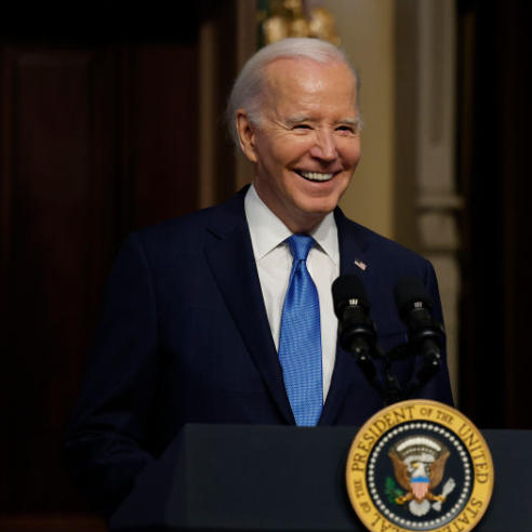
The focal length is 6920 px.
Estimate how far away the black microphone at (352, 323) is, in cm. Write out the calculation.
Edge pixels: (348, 274), (361, 363)
Actual size across the view ≈ 12.0 cm
Size in the image = √((361 - 348)² + (363 - 274)²) = 90 px
Distance = focal length × actual size / size in the image = 6920 × 12.0 / 90 = 922.7 cm
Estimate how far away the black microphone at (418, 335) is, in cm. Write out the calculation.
Edge pixels: (407, 279), (427, 379)
Actual size across the view ≈ 13.7 cm
Size in the image = √((427 - 407)² + (379 - 279)²) = 102 px
Distance = focal length × actual size / size in the image = 6920 × 13.7 / 102 = 929.5 cm
